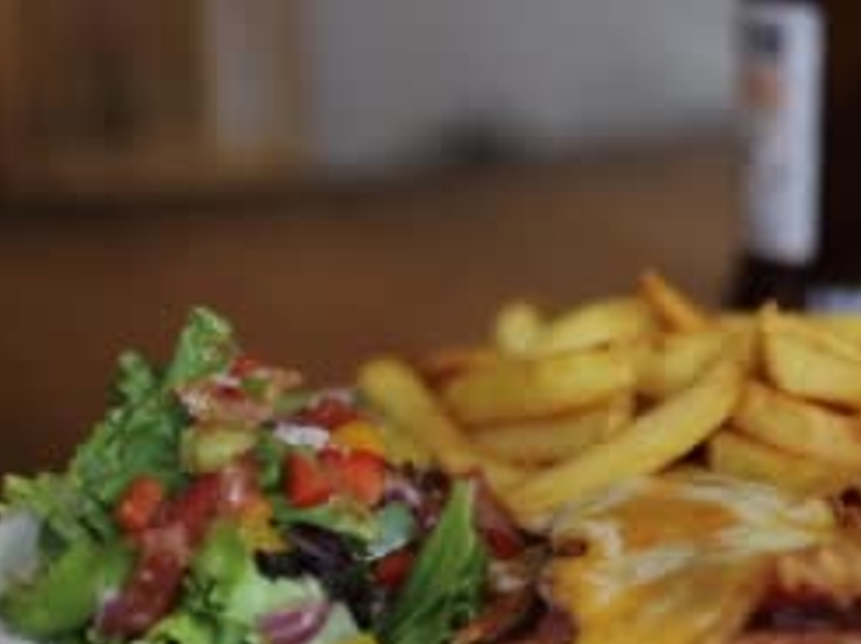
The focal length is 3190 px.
Estimate how far the food on plate at column 561, row 505 lies from the salad at column 253, row 540 in the physical scene. Answer: 10.2 cm
Estimate how far point column 796, row 358 lies from the melted cheese at column 670, row 575 in the physical scene. Answer: 11.0 cm
Estimate how far the pile of french fries at column 785, row 428 lies from point column 796, row 271 in the physical scene. Answer: 25.6 cm
Estimate how far point column 859, row 470 lies from point column 782, row 635 in the physical scene. Answer: 9.3 cm
Please report the distance between the lens and the melted cheese. Answer: 68.6 cm
Checking: how far is the pile of french fries at column 785, row 428 from my camera right now? Answer: 76.8 cm
Who's farther from the camera here, the salad or point column 796, row 271? Answer: point column 796, row 271
